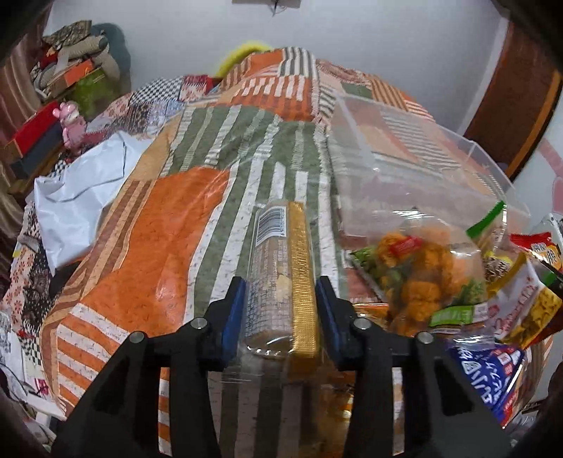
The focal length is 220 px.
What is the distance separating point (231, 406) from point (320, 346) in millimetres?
64

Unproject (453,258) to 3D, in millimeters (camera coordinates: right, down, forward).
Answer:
(94, 17, 91)

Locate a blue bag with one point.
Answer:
(489, 377)

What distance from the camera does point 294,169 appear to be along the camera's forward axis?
8.45 inches

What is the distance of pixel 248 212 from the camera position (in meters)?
0.177

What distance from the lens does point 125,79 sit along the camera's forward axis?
0.932 meters

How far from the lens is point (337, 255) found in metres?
0.160

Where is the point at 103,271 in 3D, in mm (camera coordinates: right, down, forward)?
(-177, 43, 157)

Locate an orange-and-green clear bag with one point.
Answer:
(418, 278)

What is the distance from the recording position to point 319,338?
0.082m

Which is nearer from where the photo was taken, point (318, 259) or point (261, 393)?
point (261, 393)

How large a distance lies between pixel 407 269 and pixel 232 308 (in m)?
0.095

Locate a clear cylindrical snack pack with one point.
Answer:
(277, 275)

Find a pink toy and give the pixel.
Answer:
[70,123]

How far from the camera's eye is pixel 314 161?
227 mm

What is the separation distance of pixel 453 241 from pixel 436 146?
0.731ft

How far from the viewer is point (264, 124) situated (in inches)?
9.66

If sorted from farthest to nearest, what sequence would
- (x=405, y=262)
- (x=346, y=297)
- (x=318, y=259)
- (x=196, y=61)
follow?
1. (x=196, y=61)
2. (x=318, y=259)
3. (x=346, y=297)
4. (x=405, y=262)

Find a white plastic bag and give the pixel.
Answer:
[81,197]

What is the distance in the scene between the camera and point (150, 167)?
24.0cm

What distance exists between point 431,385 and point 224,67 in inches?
62.99

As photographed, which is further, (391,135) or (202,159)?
(391,135)
